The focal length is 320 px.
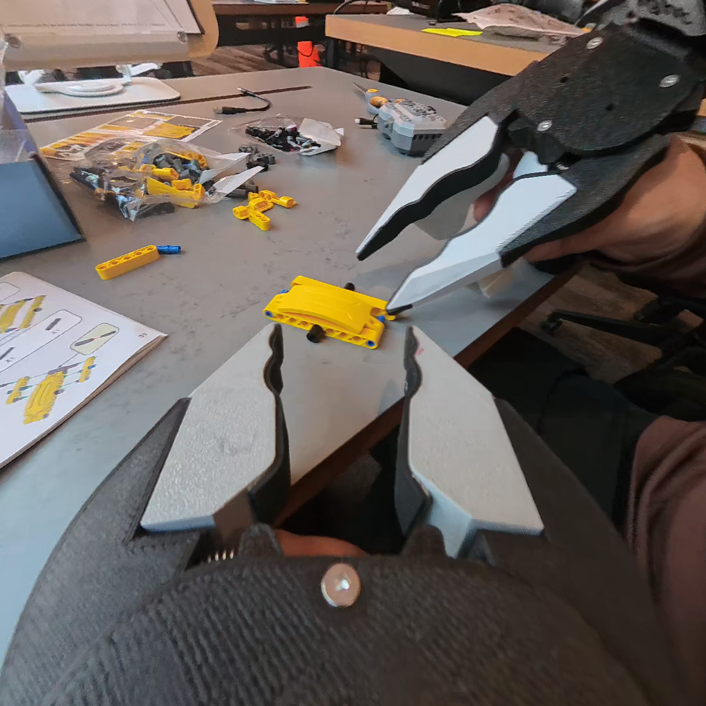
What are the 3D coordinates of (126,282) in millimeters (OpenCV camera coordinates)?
(-151, -47, 211)

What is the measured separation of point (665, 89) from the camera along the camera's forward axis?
139 millimetres

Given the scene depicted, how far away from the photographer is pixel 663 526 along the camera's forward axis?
0.183 meters

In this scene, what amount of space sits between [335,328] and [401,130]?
0.325 meters

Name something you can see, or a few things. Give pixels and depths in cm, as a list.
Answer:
- grey table [217, 289]: 21.3 cm
- loose yellow beam [127, 261]: 21.5 cm
- open instruction booklet [20, 360]: 16.2 cm
- small yellow brick assembly [326, 314]: 18.1 cm

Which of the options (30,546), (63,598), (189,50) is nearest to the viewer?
(63,598)

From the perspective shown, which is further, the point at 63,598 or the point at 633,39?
the point at 633,39

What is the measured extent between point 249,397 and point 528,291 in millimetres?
217

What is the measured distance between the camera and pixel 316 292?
0.194m

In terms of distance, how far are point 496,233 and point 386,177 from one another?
0.234 meters

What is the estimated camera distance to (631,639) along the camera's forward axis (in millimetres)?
48

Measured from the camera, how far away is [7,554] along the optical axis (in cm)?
11.0

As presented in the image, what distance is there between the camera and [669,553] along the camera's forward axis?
0.168 metres

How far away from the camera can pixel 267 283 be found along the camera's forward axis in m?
0.221

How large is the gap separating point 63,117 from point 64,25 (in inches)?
3.83

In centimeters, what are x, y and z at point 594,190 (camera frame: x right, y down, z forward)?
(10.5, -7.1, 14.6)

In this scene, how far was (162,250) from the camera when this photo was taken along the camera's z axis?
23.3 cm

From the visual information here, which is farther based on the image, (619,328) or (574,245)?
(619,328)
